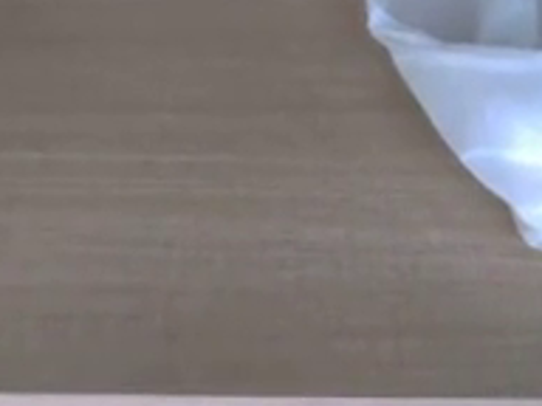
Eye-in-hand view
Behind the spot at (266, 393), at a greater camera distance, sits the spot at (9, 91), by 0.110 m.
The depth of the spot at (105, 179) is 0.452 m.
The front-to-back separation from the spot at (537, 328) back to the spot at (272, 35) is 0.120 m.
The spot at (481, 266) appears at a camera distance of 0.428 m.
From the lens, the spot at (385, 263) is about 0.425 m away.
